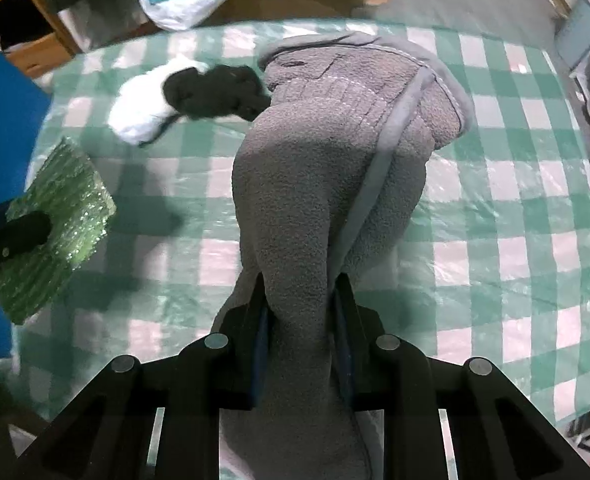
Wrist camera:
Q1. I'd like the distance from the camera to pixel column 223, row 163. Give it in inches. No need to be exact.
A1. 10 inches

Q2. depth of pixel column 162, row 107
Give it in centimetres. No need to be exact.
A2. 22 centimetres

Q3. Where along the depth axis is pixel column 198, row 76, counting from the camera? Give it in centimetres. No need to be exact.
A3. 21 centimetres

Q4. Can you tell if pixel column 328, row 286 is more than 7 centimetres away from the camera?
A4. Yes

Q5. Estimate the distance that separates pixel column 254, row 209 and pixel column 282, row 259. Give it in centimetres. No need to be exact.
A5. 2 centimetres

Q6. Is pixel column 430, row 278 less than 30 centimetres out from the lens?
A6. Yes

